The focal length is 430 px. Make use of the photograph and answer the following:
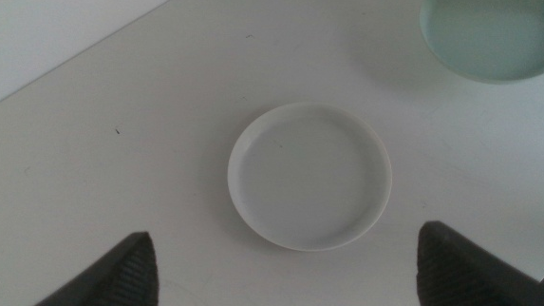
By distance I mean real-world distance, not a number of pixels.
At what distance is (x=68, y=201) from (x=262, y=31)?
0.36m

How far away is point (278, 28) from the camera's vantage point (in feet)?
2.15

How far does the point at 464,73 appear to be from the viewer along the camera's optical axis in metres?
0.50

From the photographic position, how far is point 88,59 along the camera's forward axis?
62.1 centimetres

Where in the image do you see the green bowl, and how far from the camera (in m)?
(490,27), 0.530 m

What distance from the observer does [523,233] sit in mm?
469

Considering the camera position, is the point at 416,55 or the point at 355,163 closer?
the point at 355,163

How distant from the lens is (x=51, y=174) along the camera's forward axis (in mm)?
531

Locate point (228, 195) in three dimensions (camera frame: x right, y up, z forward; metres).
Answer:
(-0.052, -0.050, 0.511)

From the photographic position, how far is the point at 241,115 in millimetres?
572

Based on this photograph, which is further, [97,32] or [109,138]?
[97,32]

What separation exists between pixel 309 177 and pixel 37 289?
0.32 metres

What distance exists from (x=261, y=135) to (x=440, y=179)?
222 millimetres

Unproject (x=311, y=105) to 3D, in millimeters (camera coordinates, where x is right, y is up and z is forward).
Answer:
(51, 61, 549)

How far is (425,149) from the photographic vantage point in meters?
0.53

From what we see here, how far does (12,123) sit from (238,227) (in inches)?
13.21

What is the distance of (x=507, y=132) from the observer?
532 mm

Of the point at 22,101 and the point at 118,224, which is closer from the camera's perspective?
the point at 118,224
